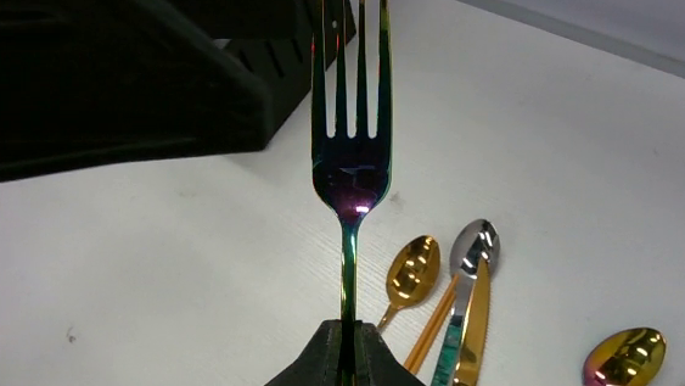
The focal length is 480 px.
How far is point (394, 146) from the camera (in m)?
0.496
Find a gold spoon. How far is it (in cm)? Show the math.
Location: (413, 275)
Edge pixels: (391, 318), (431, 238)
Apparent size = √((431 − 391)² + (318 − 238)²) = 89 px
Actual size ≈ 8.0 cm
Depth = focal length × actual size ÷ apparent size = 480 × 8.0 ÷ 89 = 43.1 cm
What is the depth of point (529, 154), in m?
0.463
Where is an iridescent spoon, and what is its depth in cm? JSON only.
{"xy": [625, 361], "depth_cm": 35.1}
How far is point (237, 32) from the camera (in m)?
0.159
